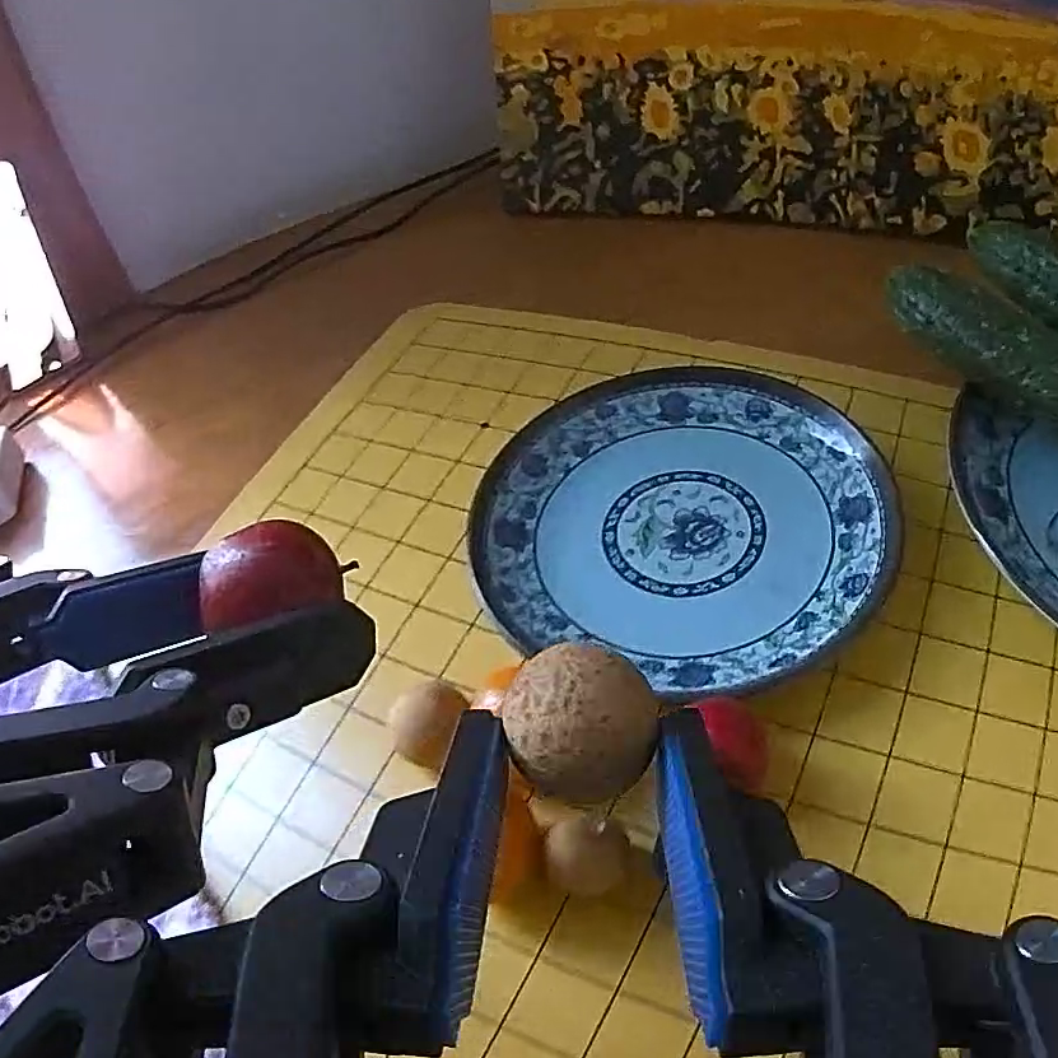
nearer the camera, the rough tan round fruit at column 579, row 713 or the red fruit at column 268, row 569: rough tan round fruit
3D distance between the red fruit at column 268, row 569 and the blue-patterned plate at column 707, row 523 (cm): 16.3
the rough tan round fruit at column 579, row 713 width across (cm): 2.2
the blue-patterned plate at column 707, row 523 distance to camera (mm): 271
